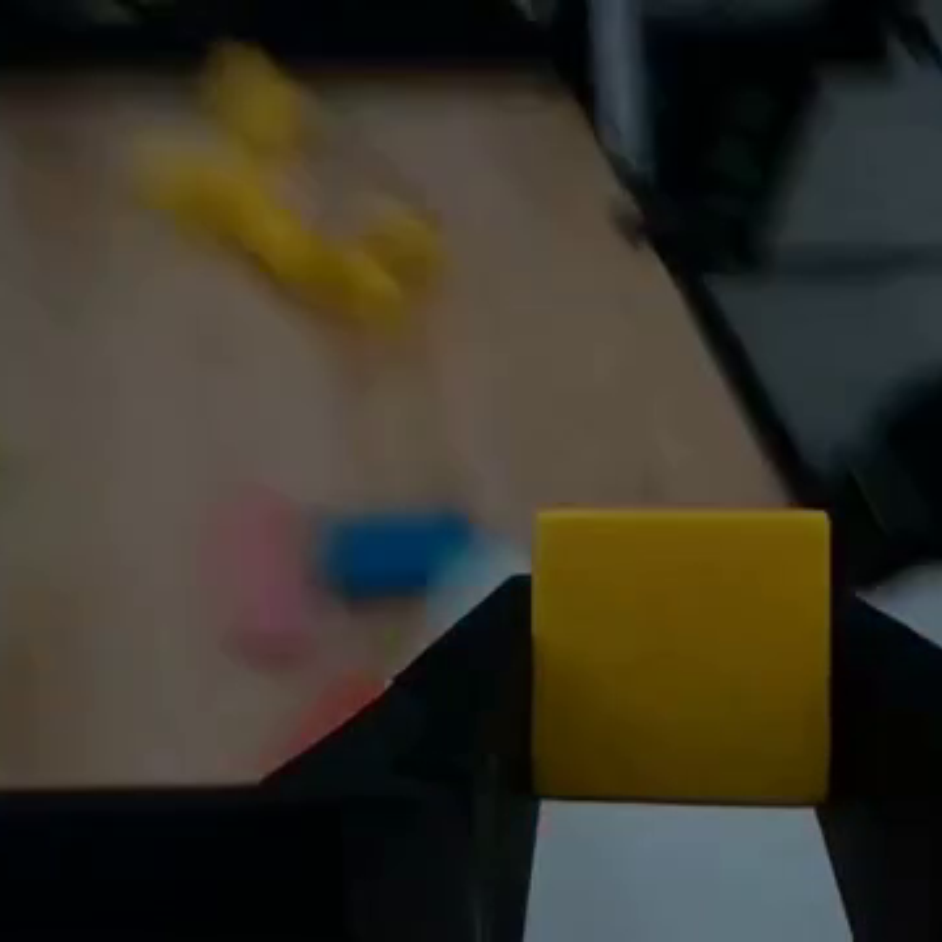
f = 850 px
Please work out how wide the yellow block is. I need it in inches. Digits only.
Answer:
1.2
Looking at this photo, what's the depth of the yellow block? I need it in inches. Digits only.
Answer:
3.4
